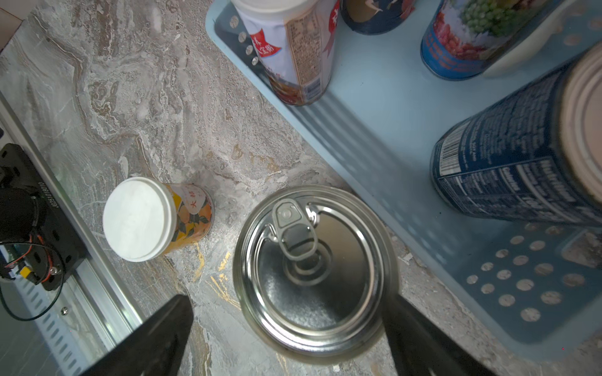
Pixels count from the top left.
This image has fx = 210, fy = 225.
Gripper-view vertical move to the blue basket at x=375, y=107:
up
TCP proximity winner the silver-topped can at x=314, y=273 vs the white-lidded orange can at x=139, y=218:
the silver-topped can
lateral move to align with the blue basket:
right: 8 cm
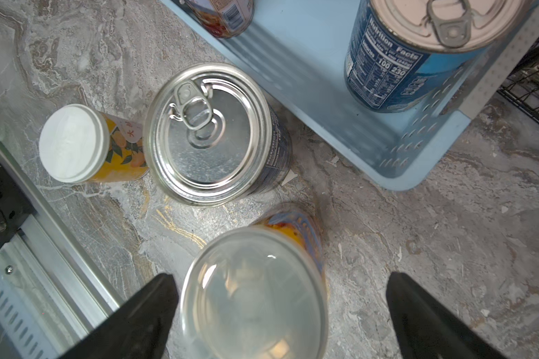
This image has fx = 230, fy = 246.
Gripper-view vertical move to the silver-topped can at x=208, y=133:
up
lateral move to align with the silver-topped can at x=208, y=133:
left: 5 cm
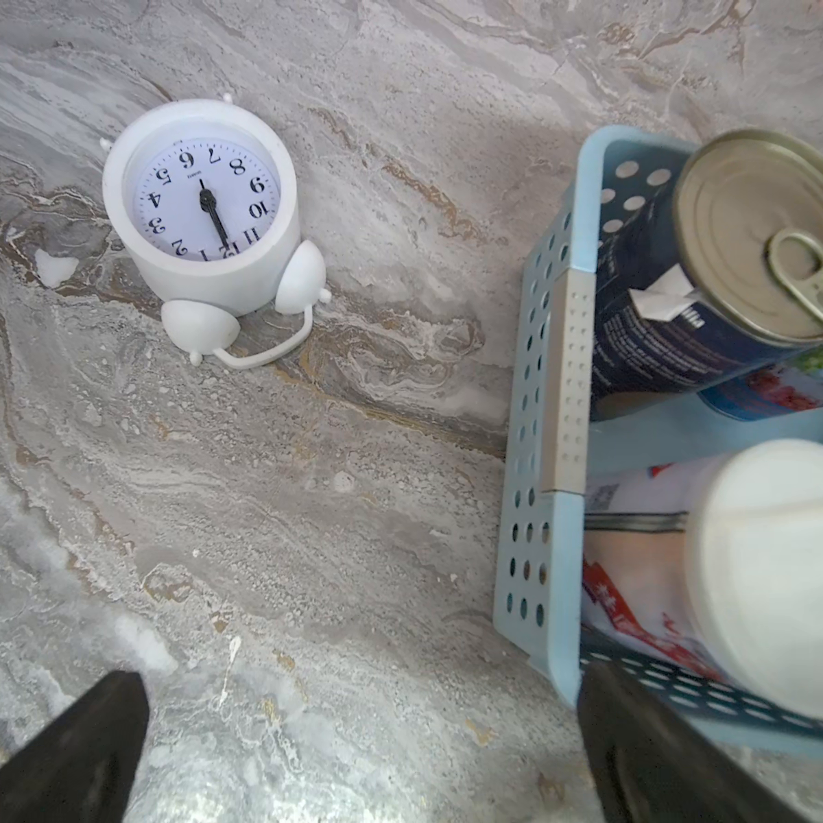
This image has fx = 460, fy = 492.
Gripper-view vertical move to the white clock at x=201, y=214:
up
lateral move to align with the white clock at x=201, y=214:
left: 8 cm
